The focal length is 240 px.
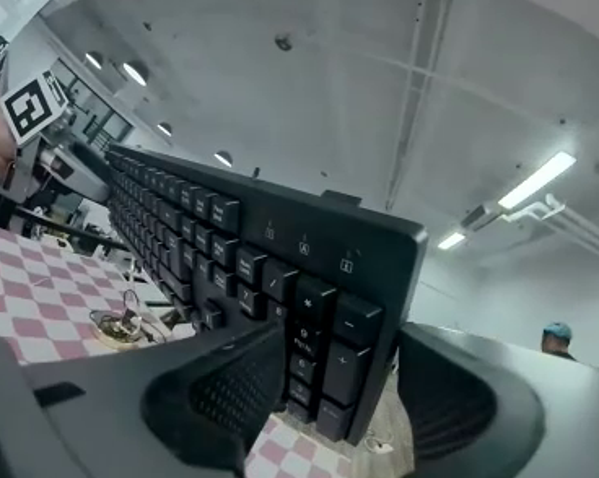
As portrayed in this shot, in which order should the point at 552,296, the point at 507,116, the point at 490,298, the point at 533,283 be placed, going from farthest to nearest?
the point at 490,298
the point at 533,283
the point at 552,296
the point at 507,116

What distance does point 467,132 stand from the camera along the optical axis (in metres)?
2.432

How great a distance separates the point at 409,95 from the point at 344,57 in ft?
3.189

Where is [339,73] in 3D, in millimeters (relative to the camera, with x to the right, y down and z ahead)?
(488, -2272, 2906)

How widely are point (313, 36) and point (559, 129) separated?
10.266ft

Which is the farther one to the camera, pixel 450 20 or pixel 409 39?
pixel 409 39

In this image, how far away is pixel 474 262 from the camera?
5.596 m

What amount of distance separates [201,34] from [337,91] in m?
2.776

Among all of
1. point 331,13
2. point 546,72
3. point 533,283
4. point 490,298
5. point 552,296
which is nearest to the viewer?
point 546,72

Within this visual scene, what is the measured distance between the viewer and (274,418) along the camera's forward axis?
29.09 inches

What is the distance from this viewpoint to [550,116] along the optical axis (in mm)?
1432

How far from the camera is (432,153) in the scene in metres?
3.250

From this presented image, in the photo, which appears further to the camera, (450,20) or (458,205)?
(458,205)

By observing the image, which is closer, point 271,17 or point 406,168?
point 271,17

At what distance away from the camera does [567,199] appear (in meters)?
1.881

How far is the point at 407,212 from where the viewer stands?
18.913 feet

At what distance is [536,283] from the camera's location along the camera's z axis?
3.063 metres

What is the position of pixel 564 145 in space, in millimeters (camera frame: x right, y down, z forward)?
(2707, -891, 1542)

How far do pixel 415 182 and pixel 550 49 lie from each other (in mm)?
3352

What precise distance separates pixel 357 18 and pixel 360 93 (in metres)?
1.108

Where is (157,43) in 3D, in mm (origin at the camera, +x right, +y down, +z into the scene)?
(-3280, -4030, 4088)

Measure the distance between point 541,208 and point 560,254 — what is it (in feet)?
5.976

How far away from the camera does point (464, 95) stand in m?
1.988
